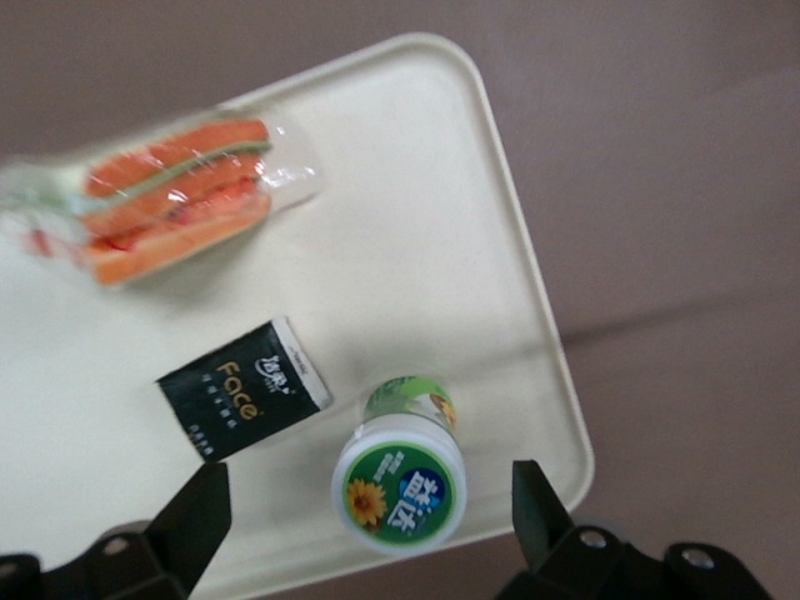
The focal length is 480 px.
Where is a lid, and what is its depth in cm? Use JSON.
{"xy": [398, 486], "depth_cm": 18.6}
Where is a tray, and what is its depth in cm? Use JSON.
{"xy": [398, 274], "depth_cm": 26.4}
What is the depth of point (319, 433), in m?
0.278
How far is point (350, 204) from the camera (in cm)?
26.1
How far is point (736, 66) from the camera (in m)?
0.241
